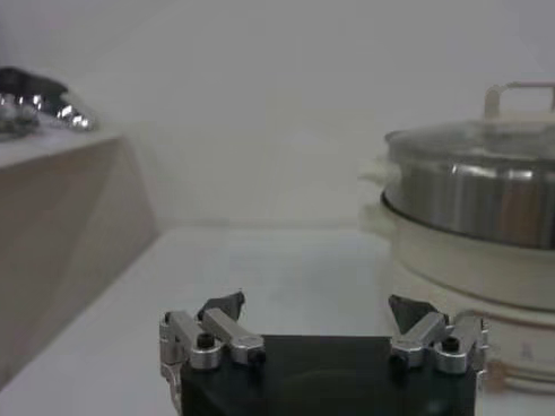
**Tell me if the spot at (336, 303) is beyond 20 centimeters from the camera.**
yes

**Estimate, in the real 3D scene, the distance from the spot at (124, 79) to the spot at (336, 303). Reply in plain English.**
Best guess: 59.2 centimeters.

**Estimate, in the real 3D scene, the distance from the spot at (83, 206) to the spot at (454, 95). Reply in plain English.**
Best guess: 80.1 centimeters.

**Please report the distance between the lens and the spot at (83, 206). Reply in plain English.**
That's 83.3 centimeters.

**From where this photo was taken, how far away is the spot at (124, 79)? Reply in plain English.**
It's 75.3 centimeters away.

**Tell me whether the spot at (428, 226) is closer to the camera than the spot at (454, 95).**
yes

